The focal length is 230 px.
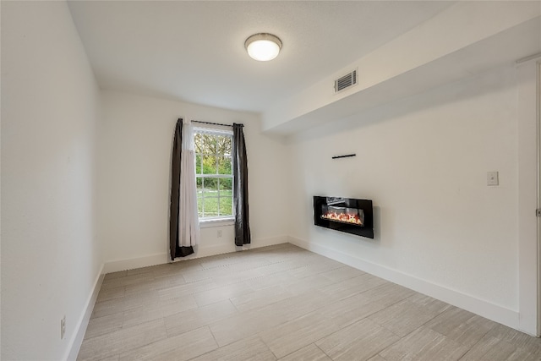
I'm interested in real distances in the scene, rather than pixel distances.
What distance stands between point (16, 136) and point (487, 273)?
348 centimetres

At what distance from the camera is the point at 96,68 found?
8.95 feet

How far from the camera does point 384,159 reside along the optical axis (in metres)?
3.02

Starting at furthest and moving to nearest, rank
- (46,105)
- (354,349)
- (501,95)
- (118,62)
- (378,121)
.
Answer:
(378,121) → (118,62) → (501,95) → (354,349) → (46,105)

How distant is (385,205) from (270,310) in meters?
1.93

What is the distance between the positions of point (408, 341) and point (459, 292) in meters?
0.94

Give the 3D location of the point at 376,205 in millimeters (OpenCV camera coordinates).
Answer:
(1431, 342, 3121)

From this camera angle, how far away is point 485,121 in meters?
2.15

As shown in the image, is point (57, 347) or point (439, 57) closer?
point (57, 347)

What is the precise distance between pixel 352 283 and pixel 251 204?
2.34 meters

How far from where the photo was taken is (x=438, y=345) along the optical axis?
5.81ft

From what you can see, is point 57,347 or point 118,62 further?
point 118,62

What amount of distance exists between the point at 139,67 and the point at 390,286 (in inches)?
155

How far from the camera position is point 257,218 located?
4602 millimetres

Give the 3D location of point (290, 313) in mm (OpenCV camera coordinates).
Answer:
(192, 1281, 2232)

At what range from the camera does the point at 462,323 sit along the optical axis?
204cm

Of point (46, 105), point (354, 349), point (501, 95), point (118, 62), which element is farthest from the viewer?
point (118, 62)

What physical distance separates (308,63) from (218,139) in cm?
229

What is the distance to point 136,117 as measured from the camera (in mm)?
3559

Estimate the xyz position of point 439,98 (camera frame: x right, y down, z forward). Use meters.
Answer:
(1.80, -0.88, 2.47)

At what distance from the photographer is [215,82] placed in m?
3.11

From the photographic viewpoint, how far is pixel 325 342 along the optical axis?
5.96 ft

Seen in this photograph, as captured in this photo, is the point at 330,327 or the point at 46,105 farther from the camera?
the point at 330,327
